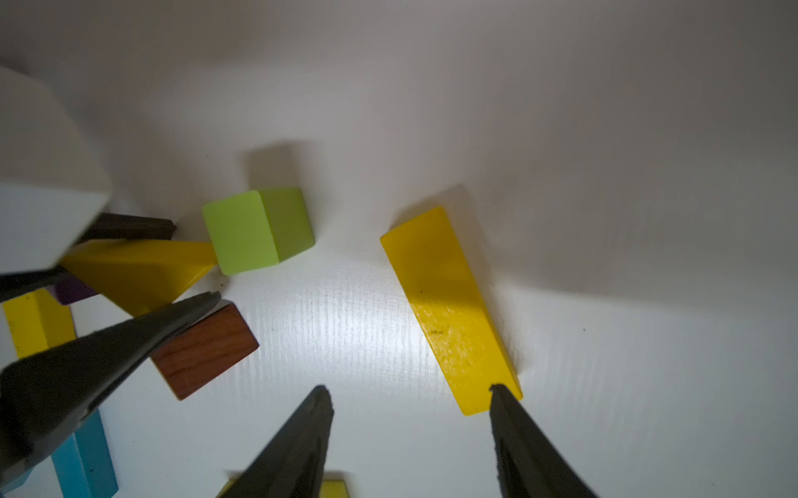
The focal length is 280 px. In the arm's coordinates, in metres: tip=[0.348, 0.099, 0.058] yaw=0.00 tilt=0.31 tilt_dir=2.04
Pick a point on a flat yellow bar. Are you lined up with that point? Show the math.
Flat yellow bar: at (449, 310)
Going straight down, the gripper lands at: (421, 328)
Offset right in the picture ≈ 0.013 m
Offset up in the picture ≈ 0.018 m
Picture right, in the arm's axes = (cos(yaw), sin(yaw)) = (cos(0.00), sin(0.00)) = (1.000, 0.000)
Picture up, in the arm's axes = (-sin(yaw), cos(yaw)) = (0.000, 1.000)
Move = offset right · picture right + offset up · picture up = 0.013 · (1.000, 0.000) + 0.018 · (0.000, 1.000) = (0.013, 0.018) m
New position = tip + move = (0.348, 0.099) + (0.013, 0.018) = (0.361, 0.117) m
Distance to move = √(0.013² + 0.018²) = 0.022 m
Lined up (within 0.02 m)? 0.022 ≥ 0.02, so no
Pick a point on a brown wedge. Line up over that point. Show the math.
Brown wedge: at (207, 349)
Going straight down, the gripper lands at: (421, 328)
Offset right in the picture ≈ -0.115 m
Offset up in the picture ≈ -0.013 m
Picture right, in the arm's axes = (cos(yaw), sin(yaw)) = (cos(0.00), sin(0.00)) = (1.000, 0.000)
Picture up, in the arm's axes = (-sin(yaw), cos(yaw)) = (0.000, 1.000)
Move = offset right · picture right + offset up · picture up = -0.115 · (1.000, 0.000) + (-0.013) · (0.000, 1.000) = (-0.115, -0.013) m
New position = tip + move = (0.348, 0.099) + (-0.115, -0.013) = (0.233, 0.086) m
Distance to move = √((-0.115)² + (-0.013)²) = 0.116 m
Lined up before moving (within 0.02 m)? 0.116 ≥ 0.02, so no
